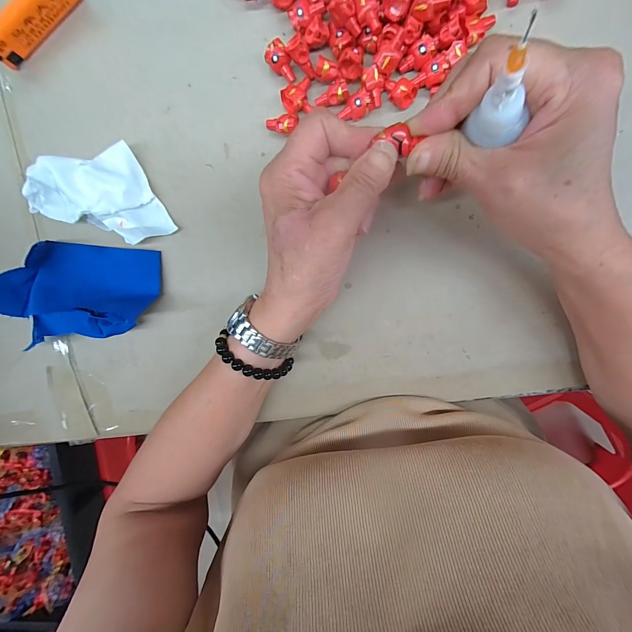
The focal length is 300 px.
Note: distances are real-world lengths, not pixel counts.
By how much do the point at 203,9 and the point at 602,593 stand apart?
1.415ft

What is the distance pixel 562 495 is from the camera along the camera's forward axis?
0.17 meters

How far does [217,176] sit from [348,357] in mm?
184

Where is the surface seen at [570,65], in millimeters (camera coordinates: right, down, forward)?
(100, -99, 118)

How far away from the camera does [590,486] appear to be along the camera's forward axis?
180 mm

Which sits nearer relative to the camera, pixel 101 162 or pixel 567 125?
pixel 567 125

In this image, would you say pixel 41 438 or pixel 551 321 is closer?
pixel 551 321

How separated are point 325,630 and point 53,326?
277mm

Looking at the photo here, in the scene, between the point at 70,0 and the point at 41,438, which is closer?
the point at 70,0

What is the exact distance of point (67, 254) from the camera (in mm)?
251

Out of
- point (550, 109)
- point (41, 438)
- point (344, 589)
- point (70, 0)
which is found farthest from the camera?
point (41, 438)

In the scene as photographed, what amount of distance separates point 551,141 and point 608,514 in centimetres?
19.8

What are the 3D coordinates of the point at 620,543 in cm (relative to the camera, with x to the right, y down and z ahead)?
(15.5, 11.6, 15.3)

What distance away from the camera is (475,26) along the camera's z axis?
206 millimetres

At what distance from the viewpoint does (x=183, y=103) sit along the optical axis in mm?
236

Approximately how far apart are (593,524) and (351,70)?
321mm

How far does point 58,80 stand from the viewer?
24.1 centimetres

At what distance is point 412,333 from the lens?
25.1cm

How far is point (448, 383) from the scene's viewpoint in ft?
0.85

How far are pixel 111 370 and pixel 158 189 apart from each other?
16.6cm

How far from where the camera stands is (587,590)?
139 millimetres

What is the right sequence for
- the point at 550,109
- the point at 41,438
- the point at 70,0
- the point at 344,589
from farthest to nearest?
1. the point at 41,438
2. the point at 70,0
3. the point at 344,589
4. the point at 550,109

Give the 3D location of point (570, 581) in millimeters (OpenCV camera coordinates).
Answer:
(122, 127, 143)
